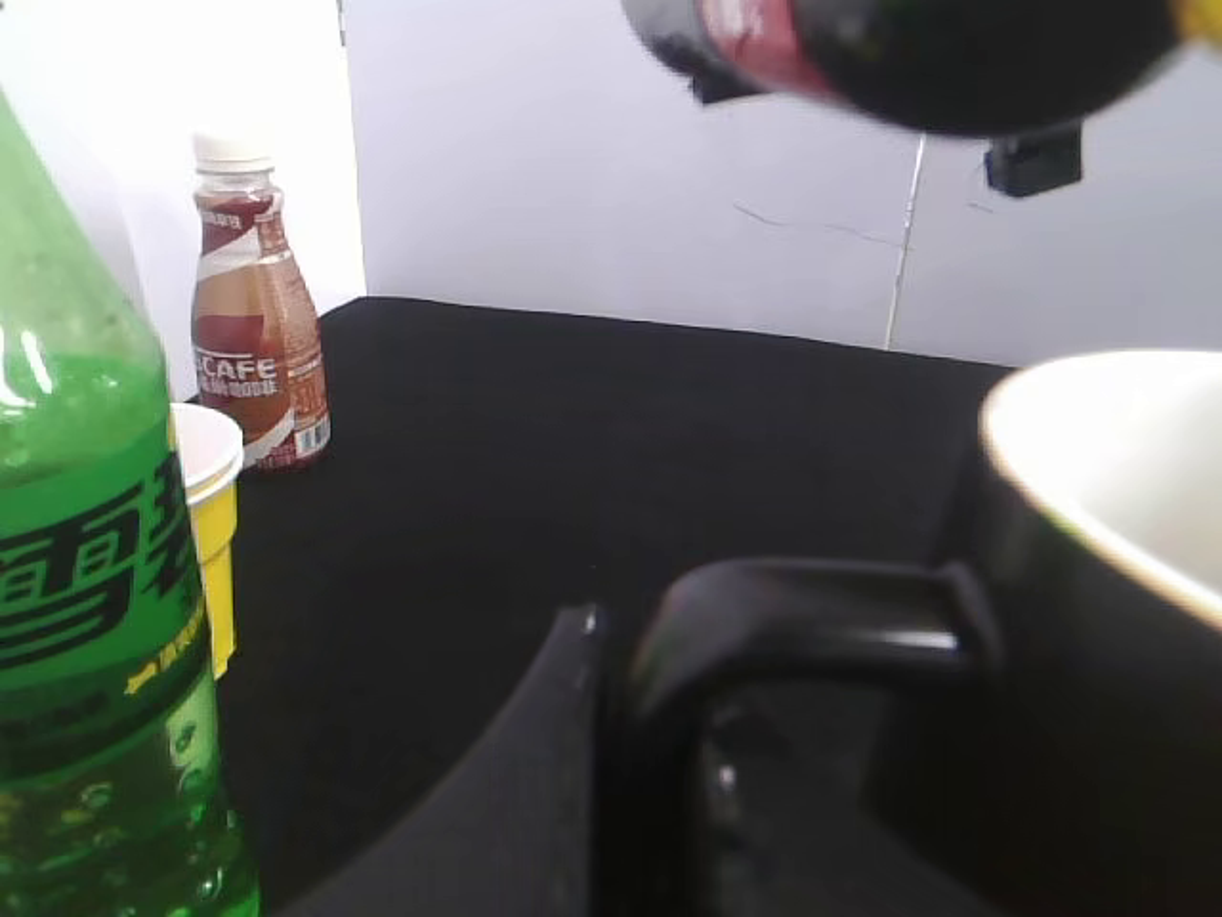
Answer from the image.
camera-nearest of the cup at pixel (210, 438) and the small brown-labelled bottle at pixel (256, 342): The cup
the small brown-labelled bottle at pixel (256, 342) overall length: 0.153 m
